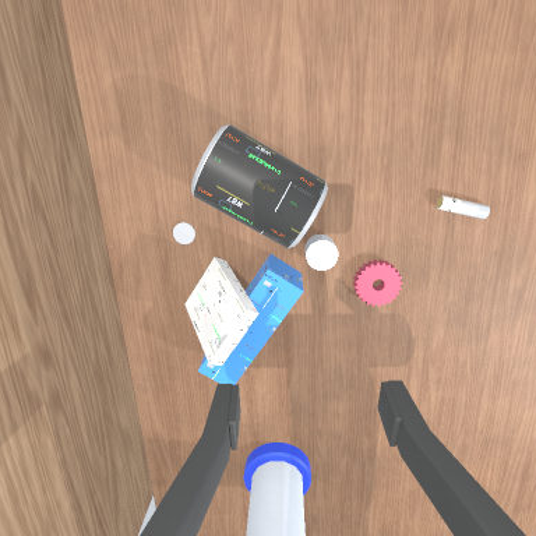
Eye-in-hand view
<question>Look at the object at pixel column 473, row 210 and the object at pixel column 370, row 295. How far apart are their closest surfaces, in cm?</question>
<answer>7</answer>
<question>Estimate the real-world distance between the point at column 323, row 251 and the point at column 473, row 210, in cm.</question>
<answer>16</answer>
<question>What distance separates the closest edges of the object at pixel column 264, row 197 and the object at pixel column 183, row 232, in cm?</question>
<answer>5</answer>
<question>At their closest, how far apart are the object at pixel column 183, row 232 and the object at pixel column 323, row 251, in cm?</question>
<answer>12</answer>
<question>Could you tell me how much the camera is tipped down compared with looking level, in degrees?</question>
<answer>72</answer>
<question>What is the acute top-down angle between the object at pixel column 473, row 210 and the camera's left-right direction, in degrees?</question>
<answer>12</answer>
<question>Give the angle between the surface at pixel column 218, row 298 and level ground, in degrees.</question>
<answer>57</answer>
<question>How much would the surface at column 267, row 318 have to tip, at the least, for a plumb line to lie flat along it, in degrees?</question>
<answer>90</answer>
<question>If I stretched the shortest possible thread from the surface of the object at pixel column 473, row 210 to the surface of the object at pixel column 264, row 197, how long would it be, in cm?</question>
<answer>12</answer>
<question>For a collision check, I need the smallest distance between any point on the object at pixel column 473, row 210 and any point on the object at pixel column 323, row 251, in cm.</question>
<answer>11</answer>
